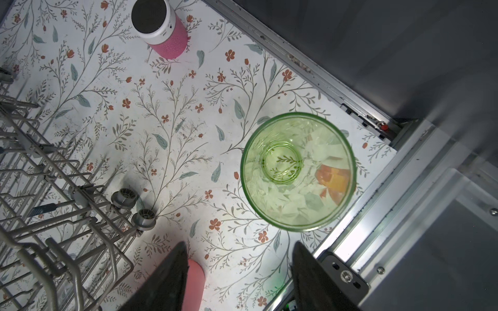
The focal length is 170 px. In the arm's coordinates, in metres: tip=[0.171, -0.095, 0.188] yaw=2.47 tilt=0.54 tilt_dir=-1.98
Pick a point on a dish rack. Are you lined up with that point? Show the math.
Dish rack: at (63, 268)
Spot straight below the gripper: (256, 192)
Offset right in the image ≈ -0.163 m
Offset up in the image ≈ -0.043 m
Image right, in the arm's axes = (cos(yaw), sin(yaw)) = (cos(2.47), sin(2.47)) = (-0.783, 0.622)
Image up, in the arm's axes = (-sin(yaw), cos(yaw)) = (-0.622, -0.783)
Move = offset right * image right + offset up * image up = -0.163 * (-0.783, 0.622) + (-0.043) * (-0.622, -0.783) = (0.154, -0.068) m
New position = tip + move = (0.171, -0.095) + (0.154, -0.068) = (0.325, -0.163) m
Distance to move = sqrt(0.154^2 + (-0.068)^2) = 0.168 m
Lined up (within 0.02 m)? 0.168 >= 0.02, so no
